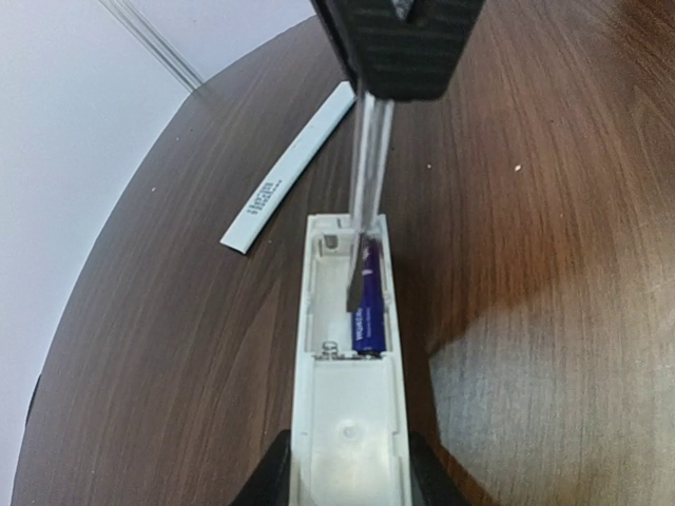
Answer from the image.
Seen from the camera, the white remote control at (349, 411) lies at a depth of 8.3 centimetres.
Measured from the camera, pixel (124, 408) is 19.1 centimetres away.
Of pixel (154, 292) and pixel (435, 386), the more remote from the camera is pixel (154, 292).
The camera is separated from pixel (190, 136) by 41.9 centimetres.
